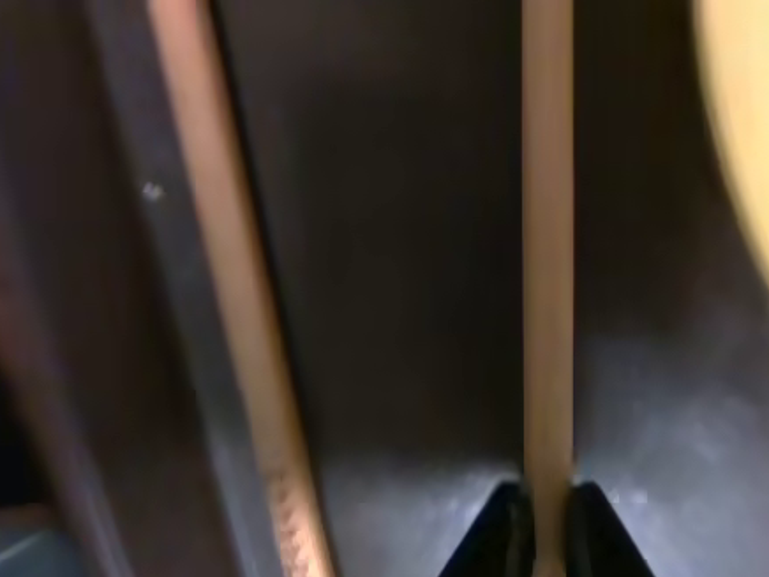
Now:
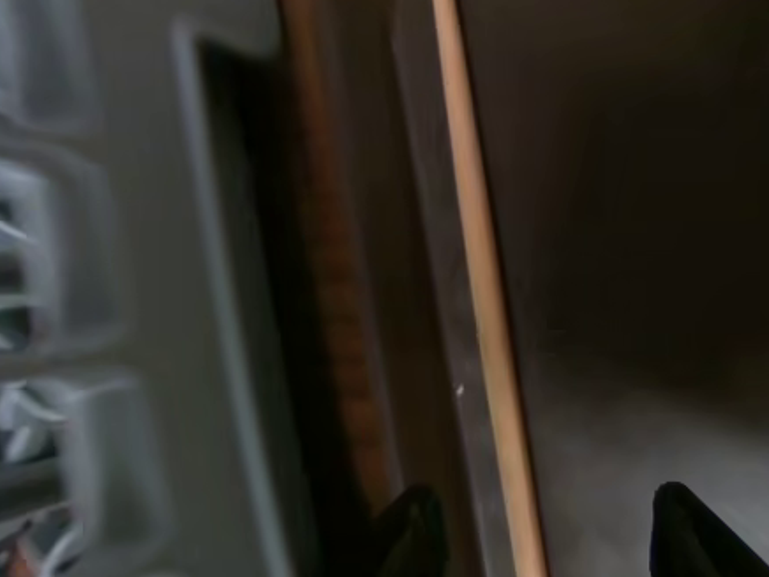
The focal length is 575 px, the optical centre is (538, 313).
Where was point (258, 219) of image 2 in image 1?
out of view
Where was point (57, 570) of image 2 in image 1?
out of view
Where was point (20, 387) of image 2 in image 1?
out of view
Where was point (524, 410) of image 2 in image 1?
[272, 226]
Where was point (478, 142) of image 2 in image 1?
out of view
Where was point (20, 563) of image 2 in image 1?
out of view
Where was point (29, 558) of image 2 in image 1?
out of view
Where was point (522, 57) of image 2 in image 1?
out of view
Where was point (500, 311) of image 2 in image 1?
[226, 77]
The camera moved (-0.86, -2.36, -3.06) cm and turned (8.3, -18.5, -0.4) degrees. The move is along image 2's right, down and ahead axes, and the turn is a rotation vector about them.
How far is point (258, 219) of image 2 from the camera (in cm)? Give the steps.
Same point in image 1: out of view, so can't triangulate
Depth by eye ≈ 15.0 cm
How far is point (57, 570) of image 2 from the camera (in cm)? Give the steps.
Same point in image 1: out of view, so can't triangulate
Depth by eye ≈ 9.2 cm
